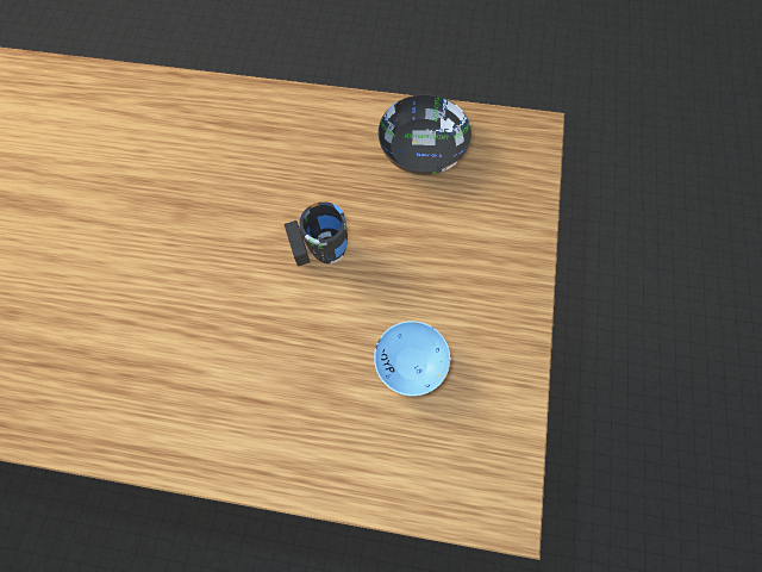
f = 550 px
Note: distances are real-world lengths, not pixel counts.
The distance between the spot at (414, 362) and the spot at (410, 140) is 33.6 centimeters.
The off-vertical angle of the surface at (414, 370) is 90°.
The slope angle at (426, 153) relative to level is 0°.
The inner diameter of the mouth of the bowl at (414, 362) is 8.9 centimeters.
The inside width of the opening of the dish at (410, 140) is 13.0 centimeters.
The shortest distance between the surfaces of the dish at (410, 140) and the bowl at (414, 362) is 21.5 centimeters.
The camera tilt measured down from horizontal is 68°.
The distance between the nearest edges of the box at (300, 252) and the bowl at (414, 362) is 15.0 centimeters.
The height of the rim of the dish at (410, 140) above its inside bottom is 3.2 centimeters.
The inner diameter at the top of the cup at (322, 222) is 4.9 centimeters.
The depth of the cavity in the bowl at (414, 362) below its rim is 3.2 centimeters.
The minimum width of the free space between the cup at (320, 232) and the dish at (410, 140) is 11.9 centimeters.
